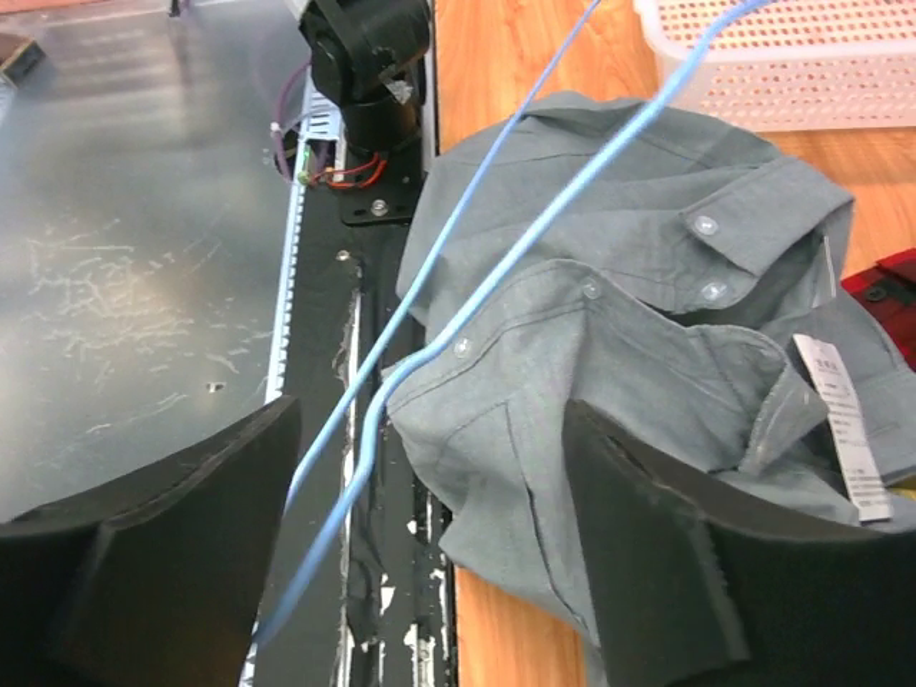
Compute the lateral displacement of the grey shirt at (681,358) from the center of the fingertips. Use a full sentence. Measured left/right from the fingertips, the grey shirt at (681,358) sits 10.6 cm right.
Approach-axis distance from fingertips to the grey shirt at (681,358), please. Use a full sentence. Only counting the approach direction, the grey shirt at (681,358) is forward of the fingertip plane by 7.0 cm.
